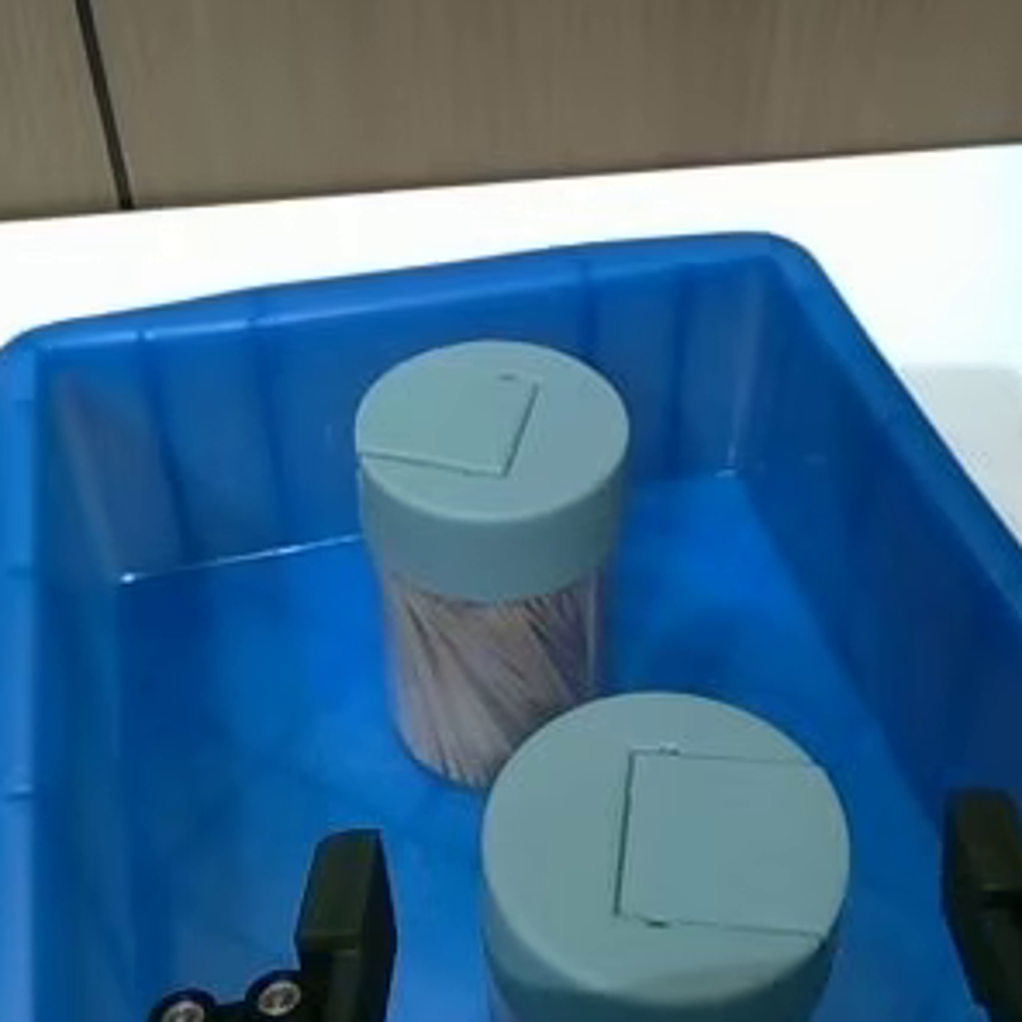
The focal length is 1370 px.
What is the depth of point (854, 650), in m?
0.304
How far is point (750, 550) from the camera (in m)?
0.341
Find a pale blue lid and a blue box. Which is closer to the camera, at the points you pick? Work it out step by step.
Pale blue lid: pixel (492, 443), depth ≈ 24.0 cm
Blue box: pixel (177, 688), depth ≈ 29.7 cm
Comparison: 24.0 < 29.7
Closer: pale blue lid
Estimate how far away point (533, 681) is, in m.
0.259
